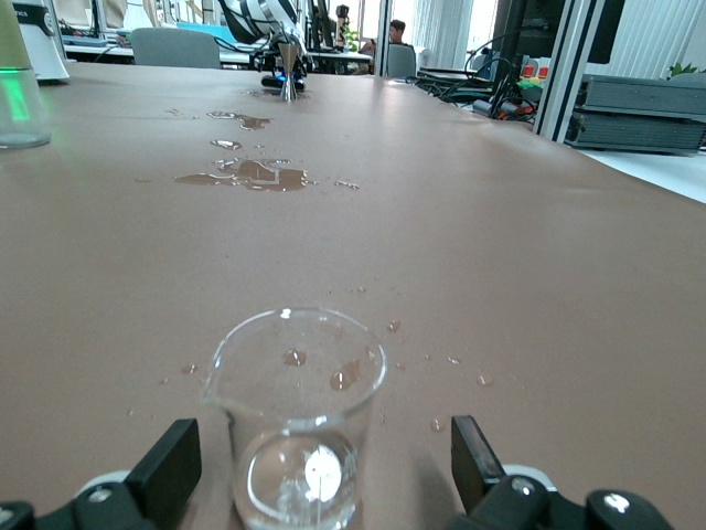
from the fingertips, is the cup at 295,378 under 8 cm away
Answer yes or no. yes
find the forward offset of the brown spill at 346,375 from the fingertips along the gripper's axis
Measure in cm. 4 cm
